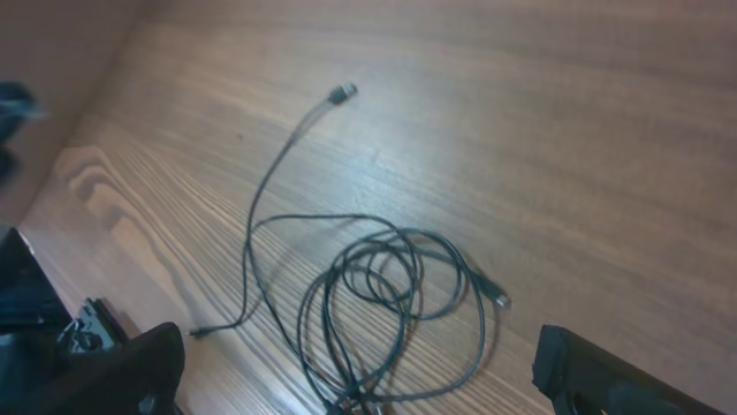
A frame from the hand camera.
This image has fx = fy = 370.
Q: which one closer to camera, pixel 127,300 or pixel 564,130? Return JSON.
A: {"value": "pixel 564,130"}
